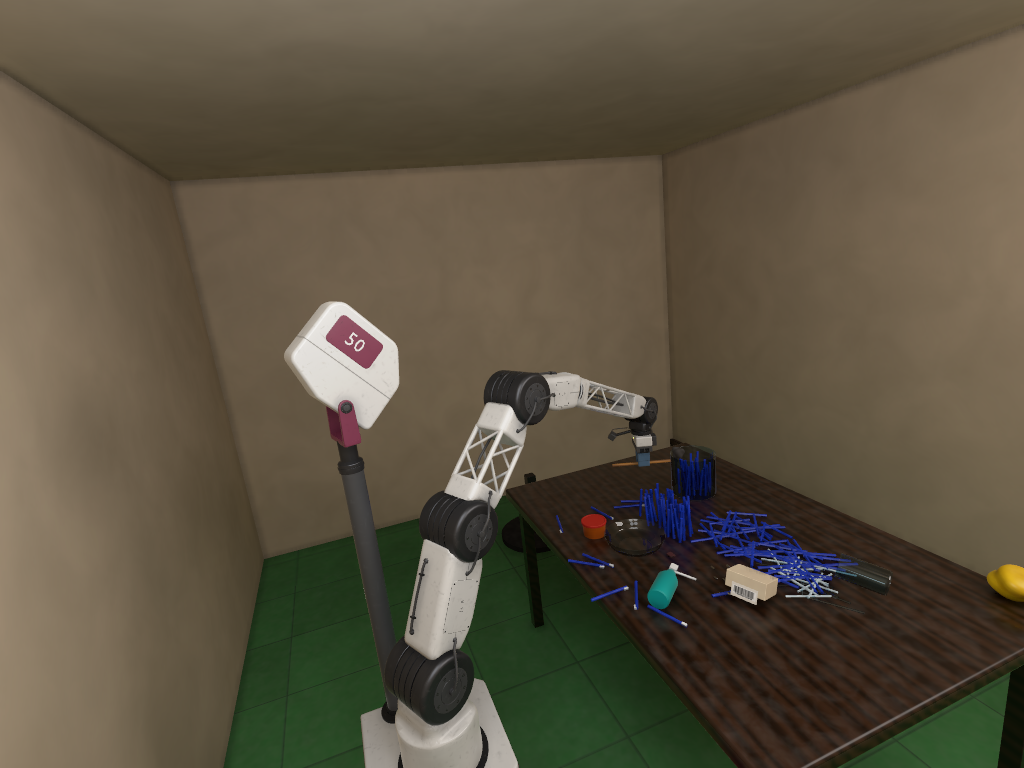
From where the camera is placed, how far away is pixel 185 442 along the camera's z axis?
7.753 ft

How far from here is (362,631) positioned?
8.979ft

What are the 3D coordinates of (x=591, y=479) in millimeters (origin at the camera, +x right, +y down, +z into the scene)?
(382, 459, 2502)

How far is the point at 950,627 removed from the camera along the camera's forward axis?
1.378m

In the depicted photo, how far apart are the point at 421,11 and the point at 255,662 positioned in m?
2.863

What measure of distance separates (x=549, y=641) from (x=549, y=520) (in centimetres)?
76.4

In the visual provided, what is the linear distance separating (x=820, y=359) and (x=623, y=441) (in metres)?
1.730

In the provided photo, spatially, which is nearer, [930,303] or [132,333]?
[132,333]

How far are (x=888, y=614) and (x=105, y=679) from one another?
6.881 feet

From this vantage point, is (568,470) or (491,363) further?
(568,470)

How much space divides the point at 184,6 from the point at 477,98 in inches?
44.98

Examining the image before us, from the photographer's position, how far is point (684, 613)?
1.540 metres

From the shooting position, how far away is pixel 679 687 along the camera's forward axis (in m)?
1.295

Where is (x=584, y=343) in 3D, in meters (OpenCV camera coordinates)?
(0.572, -0.319, 4.107)

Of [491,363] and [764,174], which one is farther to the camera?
[491,363]

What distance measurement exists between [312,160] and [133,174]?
852 mm

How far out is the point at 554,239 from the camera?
3860mm

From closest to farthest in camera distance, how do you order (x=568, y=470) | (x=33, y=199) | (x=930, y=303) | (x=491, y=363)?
1. (x=33, y=199)
2. (x=930, y=303)
3. (x=491, y=363)
4. (x=568, y=470)

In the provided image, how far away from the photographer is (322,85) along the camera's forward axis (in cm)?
177.8

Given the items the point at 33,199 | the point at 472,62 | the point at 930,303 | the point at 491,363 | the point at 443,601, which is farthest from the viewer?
the point at 491,363

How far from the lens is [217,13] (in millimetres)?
1239

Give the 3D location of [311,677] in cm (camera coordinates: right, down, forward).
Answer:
(-94.7, 138.6, 246.0)

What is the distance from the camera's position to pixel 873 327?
2714mm
